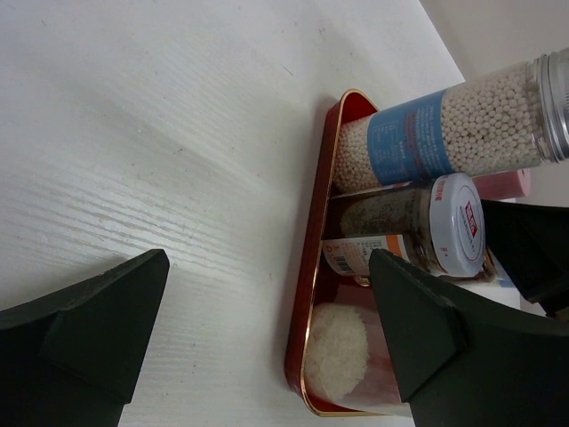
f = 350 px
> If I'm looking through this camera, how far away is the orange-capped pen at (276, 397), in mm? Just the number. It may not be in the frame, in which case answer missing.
missing
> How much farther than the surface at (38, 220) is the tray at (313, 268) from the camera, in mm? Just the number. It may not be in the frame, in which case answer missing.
88
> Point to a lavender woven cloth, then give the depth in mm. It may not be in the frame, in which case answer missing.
missing
